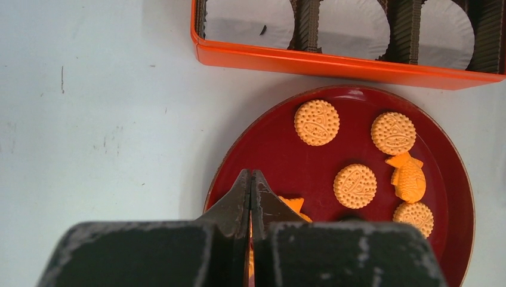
Seen from the camera, which direction should I sweep my arm to get from the bright orange fish-shaped cookie at (408, 177) over to the round cookie at (317, 116): left or right?
left

Picture this frame reflected across its horizontal center line. On which side of the round cookie at (317, 116), right or left, does the bright orange fish-shaped cookie at (408, 177) land?
right

